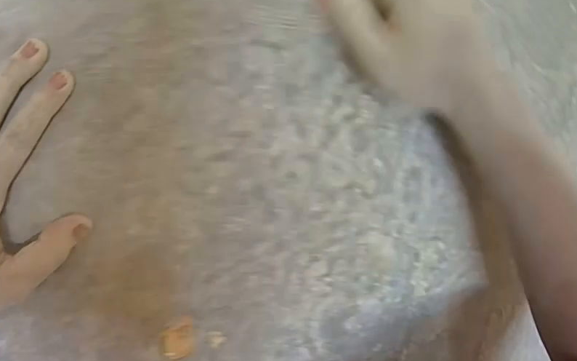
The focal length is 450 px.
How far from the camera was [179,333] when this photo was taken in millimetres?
275

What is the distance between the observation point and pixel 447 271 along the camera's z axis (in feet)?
1.13

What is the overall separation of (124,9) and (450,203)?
25.9 cm

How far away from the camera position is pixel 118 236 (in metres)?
0.25

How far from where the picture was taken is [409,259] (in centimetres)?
32.6

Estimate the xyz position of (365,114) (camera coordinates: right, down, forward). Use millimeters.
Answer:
(51, -43, 285)

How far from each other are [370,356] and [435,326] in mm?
66

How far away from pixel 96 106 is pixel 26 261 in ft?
0.31

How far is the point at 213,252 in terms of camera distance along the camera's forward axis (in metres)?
0.27

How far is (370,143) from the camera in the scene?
0.29 m

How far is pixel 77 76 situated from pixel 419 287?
28.1cm

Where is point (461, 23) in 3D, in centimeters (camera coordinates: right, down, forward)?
(11.1, -9.7, 25.0)

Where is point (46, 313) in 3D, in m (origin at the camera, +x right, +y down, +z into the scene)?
(-0.149, 0.081, 0.239)

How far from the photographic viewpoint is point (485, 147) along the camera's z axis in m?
0.25

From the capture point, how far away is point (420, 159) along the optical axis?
12.16 inches

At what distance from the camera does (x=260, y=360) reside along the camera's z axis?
0.30 metres
